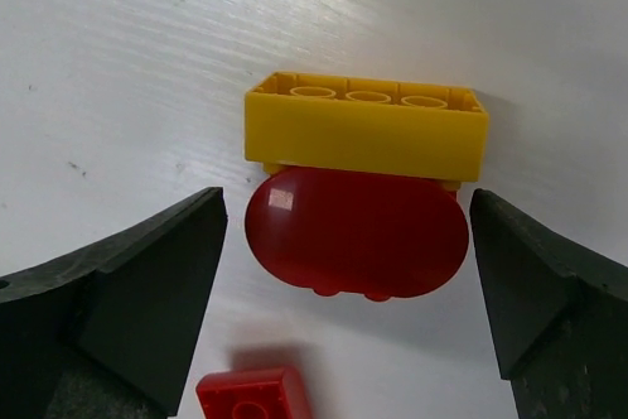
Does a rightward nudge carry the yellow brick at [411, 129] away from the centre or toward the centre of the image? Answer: Away from the centre.
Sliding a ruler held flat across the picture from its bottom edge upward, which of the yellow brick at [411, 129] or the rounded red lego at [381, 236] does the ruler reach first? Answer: The rounded red lego.
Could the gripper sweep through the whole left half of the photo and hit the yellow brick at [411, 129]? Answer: No.
